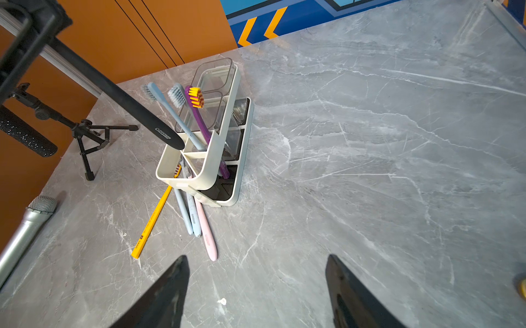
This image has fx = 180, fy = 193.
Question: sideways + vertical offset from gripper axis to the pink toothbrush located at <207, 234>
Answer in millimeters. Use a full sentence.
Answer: To center the pink toothbrush located at <207, 234> on the tool axis, the gripper moves 86 millimeters to the left and 155 millimeters down.

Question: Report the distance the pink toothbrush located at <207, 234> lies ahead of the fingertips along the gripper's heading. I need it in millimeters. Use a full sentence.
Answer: Measured along the approach axis, the fingertips are short of the pink toothbrush located at <207, 234> by 162 millimeters.

